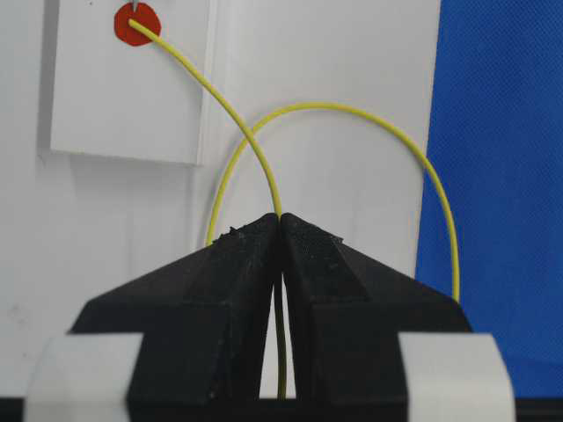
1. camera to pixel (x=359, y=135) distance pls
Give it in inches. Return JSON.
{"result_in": 8.7}
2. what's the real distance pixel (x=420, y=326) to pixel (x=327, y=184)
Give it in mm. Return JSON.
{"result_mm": 152}
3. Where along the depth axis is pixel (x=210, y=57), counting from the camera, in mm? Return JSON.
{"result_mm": 202}
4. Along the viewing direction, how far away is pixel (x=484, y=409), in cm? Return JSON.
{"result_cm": 6.1}
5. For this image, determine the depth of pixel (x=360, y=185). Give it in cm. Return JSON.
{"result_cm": 22.2}
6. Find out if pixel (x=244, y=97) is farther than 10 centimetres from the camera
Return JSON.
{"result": true}
